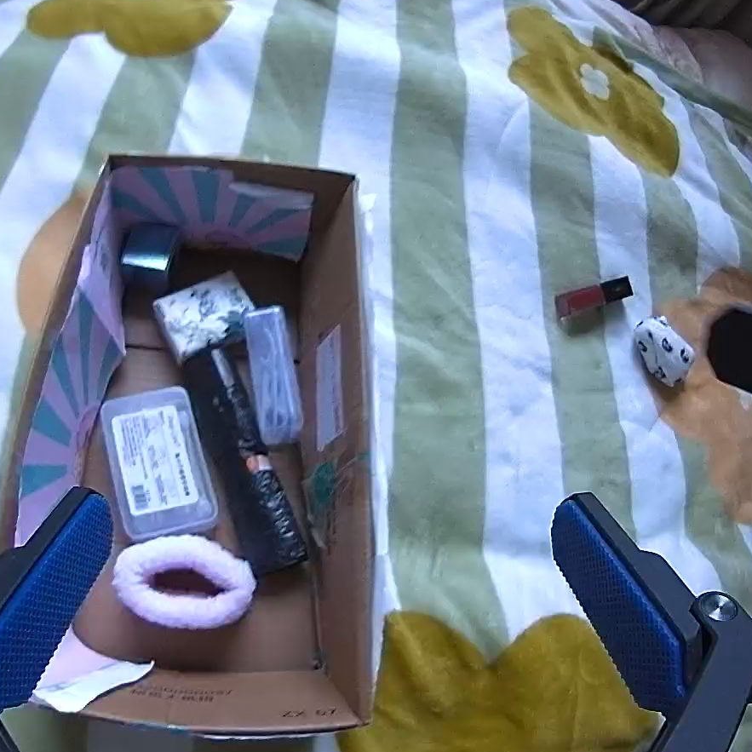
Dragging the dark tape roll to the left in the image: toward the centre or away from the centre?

away from the centre

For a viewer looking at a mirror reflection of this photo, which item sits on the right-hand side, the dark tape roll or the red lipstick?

the dark tape roll

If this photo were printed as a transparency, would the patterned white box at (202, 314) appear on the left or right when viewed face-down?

right

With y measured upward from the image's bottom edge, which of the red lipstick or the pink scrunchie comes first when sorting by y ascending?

the pink scrunchie

